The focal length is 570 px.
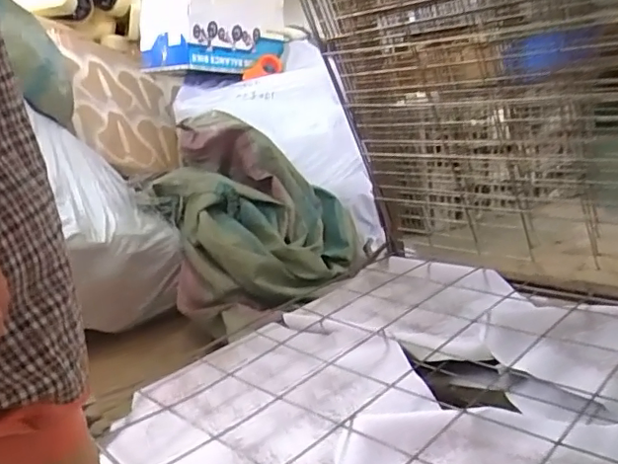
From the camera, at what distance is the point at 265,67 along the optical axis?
195.2cm

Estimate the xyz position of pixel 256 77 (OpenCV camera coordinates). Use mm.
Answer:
(-178, -521, 1916)

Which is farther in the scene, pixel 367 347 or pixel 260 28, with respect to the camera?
pixel 260 28

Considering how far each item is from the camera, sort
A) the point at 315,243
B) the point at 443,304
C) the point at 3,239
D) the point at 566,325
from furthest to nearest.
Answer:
the point at 315,243 > the point at 443,304 > the point at 566,325 > the point at 3,239

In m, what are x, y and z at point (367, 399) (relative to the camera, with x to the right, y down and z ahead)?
(0.073, 0.207, 0.704)

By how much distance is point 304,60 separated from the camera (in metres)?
1.843

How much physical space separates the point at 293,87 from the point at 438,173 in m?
0.529

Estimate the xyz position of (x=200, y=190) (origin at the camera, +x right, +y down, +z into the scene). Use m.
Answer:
(-0.249, -0.097, 1.308)

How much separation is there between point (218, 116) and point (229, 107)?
1.672 ft

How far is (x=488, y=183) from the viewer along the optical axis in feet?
6.182

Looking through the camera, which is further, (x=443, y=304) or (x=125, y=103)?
(x=125, y=103)

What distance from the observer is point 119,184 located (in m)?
1.432

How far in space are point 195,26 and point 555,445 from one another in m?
1.632

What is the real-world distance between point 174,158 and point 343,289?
1203mm

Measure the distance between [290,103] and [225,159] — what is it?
1.343 ft

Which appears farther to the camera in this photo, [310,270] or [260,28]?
[260,28]

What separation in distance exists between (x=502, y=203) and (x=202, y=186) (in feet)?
3.328

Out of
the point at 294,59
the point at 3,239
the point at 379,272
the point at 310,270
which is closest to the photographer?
the point at 3,239

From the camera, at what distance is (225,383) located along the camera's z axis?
0.751 meters

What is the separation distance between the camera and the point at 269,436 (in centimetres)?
65.4

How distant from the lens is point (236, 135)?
1374 millimetres

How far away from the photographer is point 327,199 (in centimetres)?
148.2

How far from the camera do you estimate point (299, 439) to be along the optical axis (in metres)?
0.652
